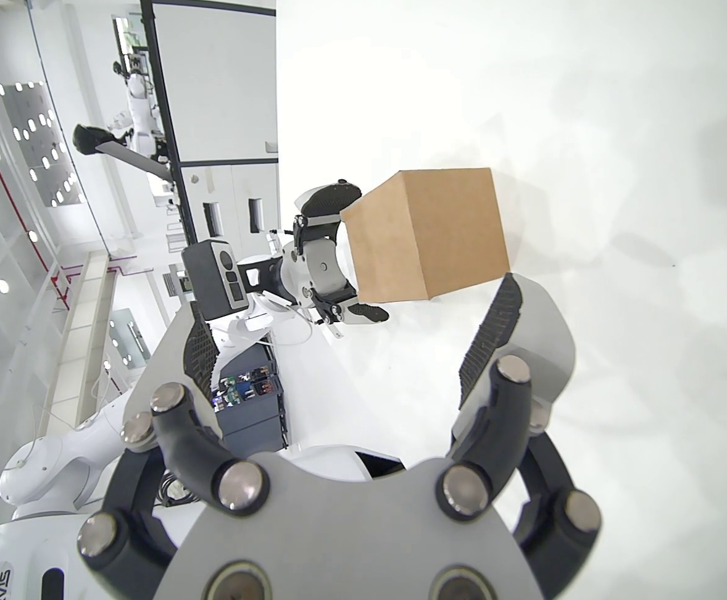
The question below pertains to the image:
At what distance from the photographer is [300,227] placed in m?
0.268

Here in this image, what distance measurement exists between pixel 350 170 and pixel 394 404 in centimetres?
32.5

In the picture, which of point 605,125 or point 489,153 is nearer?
point 605,125

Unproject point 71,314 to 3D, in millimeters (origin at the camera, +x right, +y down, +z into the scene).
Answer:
(-5391, 285, 5104)

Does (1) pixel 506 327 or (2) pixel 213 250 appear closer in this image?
(1) pixel 506 327

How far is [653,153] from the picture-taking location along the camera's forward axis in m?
0.129

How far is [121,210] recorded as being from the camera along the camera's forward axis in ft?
17.439

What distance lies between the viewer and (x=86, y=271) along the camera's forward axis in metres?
5.484

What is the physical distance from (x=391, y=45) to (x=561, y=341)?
0.314 meters

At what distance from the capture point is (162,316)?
6126 mm

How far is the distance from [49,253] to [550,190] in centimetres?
768.2

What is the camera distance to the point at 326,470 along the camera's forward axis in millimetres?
531

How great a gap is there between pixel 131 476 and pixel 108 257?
295.38 inches

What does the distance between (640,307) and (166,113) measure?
3.106 ft

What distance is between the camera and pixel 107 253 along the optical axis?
5.566 m

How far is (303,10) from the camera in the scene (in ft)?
1.254

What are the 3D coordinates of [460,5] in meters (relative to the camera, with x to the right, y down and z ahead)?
(0.071, -0.215, 0.192)

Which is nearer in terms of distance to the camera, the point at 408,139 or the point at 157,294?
the point at 408,139

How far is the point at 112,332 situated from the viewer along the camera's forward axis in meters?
5.718

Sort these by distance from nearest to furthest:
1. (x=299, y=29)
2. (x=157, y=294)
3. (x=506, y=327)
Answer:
(x=506, y=327) < (x=299, y=29) < (x=157, y=294)

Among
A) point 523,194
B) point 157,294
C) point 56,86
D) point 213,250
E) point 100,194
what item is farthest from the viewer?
point 157,294

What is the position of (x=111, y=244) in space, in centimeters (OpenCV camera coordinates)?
(-499.3, -107.3, 549.9)

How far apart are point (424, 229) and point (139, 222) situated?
23.413ft
